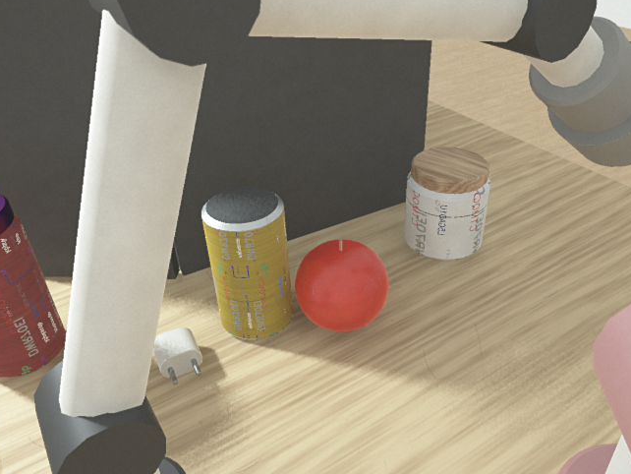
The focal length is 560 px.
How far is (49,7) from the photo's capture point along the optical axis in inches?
16.68

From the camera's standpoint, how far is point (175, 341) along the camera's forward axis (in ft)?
1.516

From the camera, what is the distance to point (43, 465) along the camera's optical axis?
1.313ft

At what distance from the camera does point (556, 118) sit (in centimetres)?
43.0

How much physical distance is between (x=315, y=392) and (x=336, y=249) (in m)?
0.118

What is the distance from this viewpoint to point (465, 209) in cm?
53.5

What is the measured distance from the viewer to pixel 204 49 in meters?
0.204

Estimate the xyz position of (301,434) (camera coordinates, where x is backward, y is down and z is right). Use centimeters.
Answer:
(-41.0, 14.5, -1.0)

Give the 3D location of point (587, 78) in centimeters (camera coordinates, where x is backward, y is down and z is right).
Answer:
(-36.0, -10.5, 18.0)

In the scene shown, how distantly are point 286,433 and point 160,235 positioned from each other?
0.749 feet

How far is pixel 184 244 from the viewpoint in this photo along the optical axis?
1.822ft

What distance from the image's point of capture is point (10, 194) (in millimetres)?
524

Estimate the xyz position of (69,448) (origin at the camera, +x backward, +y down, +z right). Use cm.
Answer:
(-26.0, 9.7, -11.3)

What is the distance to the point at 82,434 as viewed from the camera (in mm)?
262

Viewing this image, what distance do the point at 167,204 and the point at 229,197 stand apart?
223mm
